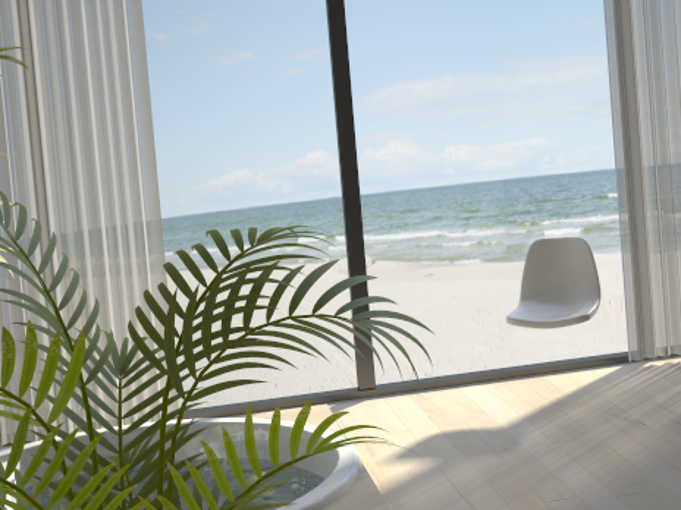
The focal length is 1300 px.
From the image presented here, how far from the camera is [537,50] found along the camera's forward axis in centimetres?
1602

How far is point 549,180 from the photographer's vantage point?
638 inches

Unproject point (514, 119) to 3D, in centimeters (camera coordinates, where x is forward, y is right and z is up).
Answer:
(1614, 218, 170)

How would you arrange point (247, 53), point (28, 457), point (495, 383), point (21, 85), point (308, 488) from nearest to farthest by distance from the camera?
1. point (308, 488)
2. point (28, 457)
3. point (21, 85)
4. point (495, 383)
5. point (247, 53)

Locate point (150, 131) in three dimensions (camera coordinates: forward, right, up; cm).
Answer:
(563, -80, 53)

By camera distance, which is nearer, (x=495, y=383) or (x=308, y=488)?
(x=308, y=488)

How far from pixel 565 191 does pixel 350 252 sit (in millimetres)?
10679

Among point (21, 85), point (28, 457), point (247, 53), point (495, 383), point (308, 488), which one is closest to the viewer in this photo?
point (308, 488)

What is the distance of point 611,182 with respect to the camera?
16.1 metres

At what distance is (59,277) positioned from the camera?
7.48 ft

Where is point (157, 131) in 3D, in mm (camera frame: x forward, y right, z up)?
(15843, -2178, 1498)

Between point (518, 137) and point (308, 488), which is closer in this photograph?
point (308, 488)

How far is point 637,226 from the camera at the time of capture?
19.8 feet

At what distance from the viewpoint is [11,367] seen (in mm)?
1998

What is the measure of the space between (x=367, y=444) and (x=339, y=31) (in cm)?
186

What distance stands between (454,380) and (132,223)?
1625 mm

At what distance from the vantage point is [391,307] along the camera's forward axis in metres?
16.5

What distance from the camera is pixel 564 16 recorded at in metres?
15.9

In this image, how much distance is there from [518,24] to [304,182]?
3.33 meters

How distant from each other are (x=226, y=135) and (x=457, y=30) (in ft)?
10.3

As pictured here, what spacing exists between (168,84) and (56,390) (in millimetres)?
10431

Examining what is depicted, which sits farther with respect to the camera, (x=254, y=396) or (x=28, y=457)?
(x=254, y=396)

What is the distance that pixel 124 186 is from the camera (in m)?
5.63
